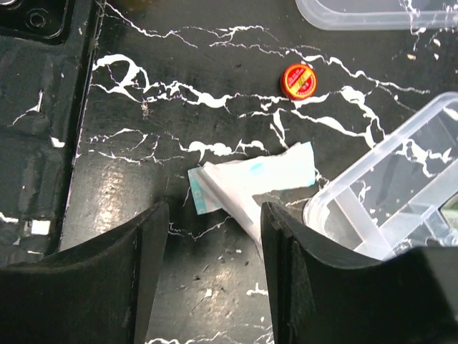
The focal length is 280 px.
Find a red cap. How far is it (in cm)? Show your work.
Pixel: (298, 80)
Opposite edges: (280, 81), (316, 81)
Apparent size = 316 − 280 = 36 px
Actual size ≈ 2.7 cm
Depth = focal length × actual size ÷ apparent size = 280 × 2.7 ÷ 36 = 21.0 cm
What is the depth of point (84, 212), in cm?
17.6
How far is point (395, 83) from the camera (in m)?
0.22
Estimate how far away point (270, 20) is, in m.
0.20
